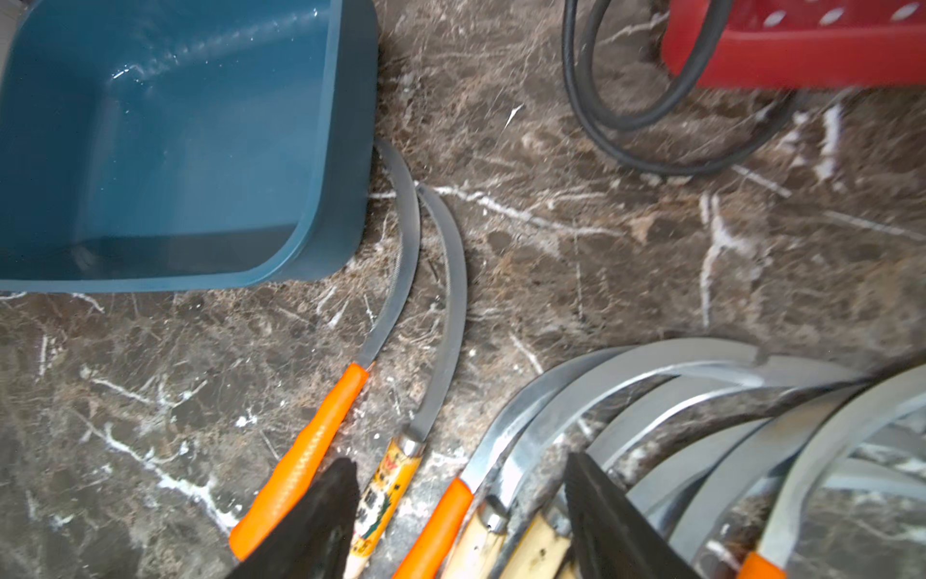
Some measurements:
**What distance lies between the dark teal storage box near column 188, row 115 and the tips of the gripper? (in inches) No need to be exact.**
From the end effector fingertips to the dark teal storage box near column 188, row 115 it is 15 in.

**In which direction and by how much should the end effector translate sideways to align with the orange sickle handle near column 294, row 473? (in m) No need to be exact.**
The side offset from the fingertips to the orange sickle handle near column 294, row 473 works out to 0.11 m left.

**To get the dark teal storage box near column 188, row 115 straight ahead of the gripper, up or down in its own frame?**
For pointing at the dark teal storage box near column 188, row 115, the required vertical shift in the gripper's own frame is up.

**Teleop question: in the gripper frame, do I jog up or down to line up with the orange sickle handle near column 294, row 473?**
In the end effector's frame, pointing straight at the orange sickle handle near column 294, row 473 requires the gripper to move down.

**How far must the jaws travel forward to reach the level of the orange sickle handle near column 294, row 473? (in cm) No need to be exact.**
Measured along the approach axis, the fingertips are short of the orange sickle handle near column 294, row 473 by 8 cm.

